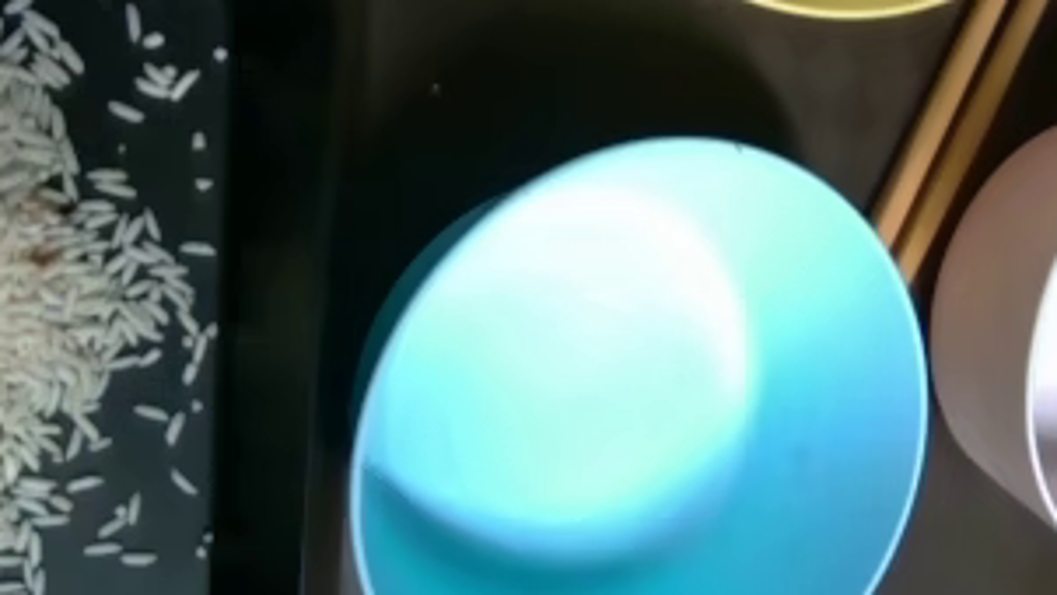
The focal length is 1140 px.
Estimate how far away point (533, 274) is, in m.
0.235
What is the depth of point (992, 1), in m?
0.268
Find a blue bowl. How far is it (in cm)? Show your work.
Position in the image: (642, 449)
Edges: (355, 449), (922, 449)
Apparent size = 922 − 355 = 567 px
Real size ≈ 11.6 cm
Depth = focal length × real size / apparent size = 1140 × 11.6 / 567 = 23.3 cm
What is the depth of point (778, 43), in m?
0.253
